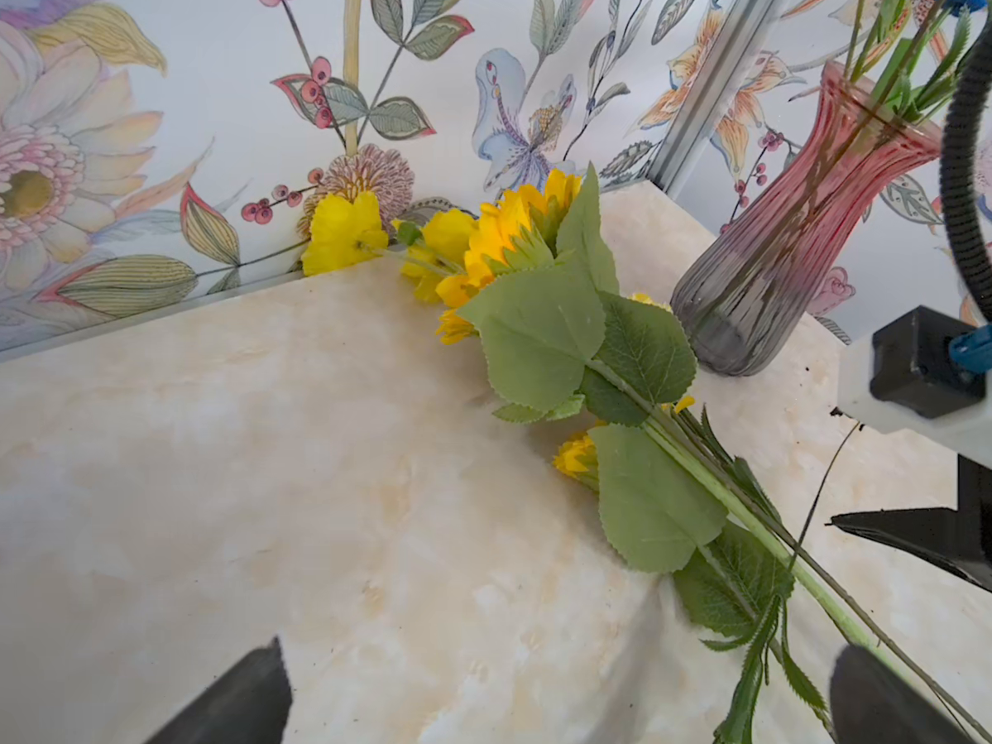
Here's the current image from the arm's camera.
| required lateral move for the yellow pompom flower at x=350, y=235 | left |
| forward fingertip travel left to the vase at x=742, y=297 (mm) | 357 |
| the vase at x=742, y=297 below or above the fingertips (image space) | above |
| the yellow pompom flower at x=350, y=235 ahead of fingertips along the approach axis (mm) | 308 |
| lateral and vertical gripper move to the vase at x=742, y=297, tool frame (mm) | 145 to the right; 67 down |
